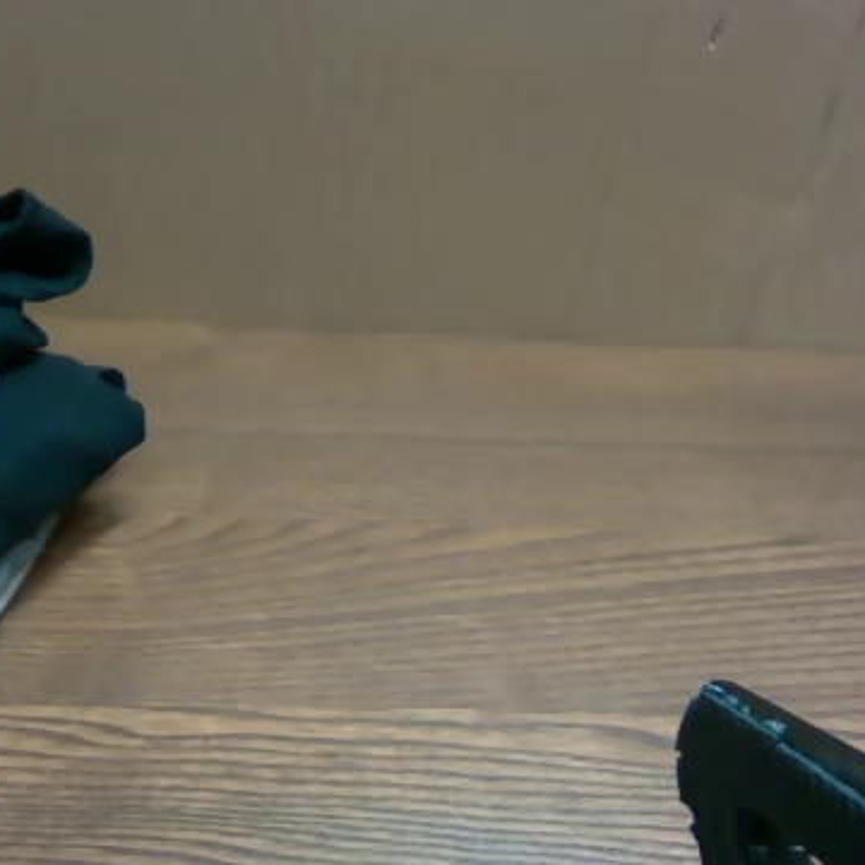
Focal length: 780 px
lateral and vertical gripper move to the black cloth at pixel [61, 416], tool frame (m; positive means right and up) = (-0.108, -0.066)
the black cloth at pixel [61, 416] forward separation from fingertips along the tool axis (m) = 0.227
